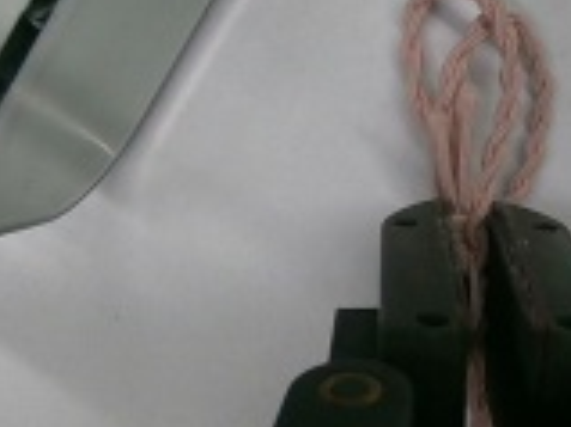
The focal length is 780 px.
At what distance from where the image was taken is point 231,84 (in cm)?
11.5

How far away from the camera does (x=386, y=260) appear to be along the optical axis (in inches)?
3.37

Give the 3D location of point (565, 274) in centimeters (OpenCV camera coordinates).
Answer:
(2.9, 0.6, 7.8)

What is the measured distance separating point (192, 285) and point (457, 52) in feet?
0.169

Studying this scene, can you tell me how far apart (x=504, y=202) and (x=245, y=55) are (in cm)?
4.3

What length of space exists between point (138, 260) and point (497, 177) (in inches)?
2.10

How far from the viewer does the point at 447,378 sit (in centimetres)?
7.2

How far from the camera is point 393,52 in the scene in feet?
0.365

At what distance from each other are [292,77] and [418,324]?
5.1cm

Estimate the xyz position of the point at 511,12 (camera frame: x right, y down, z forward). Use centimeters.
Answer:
(3.2, -2.9, 10.8)

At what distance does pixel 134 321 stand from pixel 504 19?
6.9 centimetres

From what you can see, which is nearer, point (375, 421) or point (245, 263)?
point (375, 421)

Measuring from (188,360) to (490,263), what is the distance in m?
0.050

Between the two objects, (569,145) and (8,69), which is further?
(569,145)

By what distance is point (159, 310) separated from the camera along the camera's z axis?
0.119 metres

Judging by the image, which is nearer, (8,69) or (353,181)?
(8,69)

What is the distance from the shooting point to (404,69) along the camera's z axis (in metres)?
0.111

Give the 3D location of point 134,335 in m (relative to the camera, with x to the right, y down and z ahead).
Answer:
(-0.022, 0.018, 0.120)

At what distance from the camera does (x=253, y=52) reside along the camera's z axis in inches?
4.48

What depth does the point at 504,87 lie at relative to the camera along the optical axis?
0.109 metres

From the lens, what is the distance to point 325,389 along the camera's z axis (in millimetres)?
69
